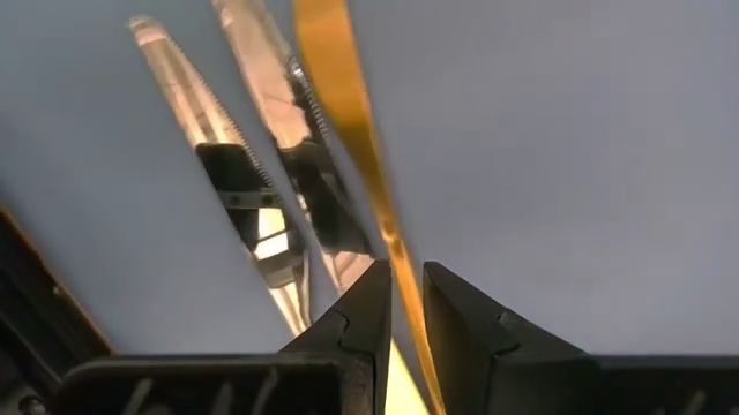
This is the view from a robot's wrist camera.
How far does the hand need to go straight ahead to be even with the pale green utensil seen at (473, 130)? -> The camera can't see the pale green utensil from here.
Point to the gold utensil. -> (335, 93)
